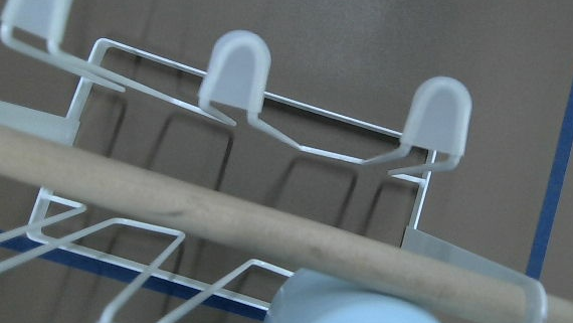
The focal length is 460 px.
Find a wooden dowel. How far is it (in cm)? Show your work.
Location: (284, 238)
Edge pixels: (252, 253), (266, 207)
Apparent span = √((266 − 252)² + (253 − 207)²) = 48 px
Real span ≈ 1.3 cm
Distance = focal length × real span ÷ apparent span = 460 × 1.3 ÷ 48 = 12.5 cm
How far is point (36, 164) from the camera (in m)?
0.131
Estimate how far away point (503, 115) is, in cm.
31.6
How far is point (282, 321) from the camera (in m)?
0.175
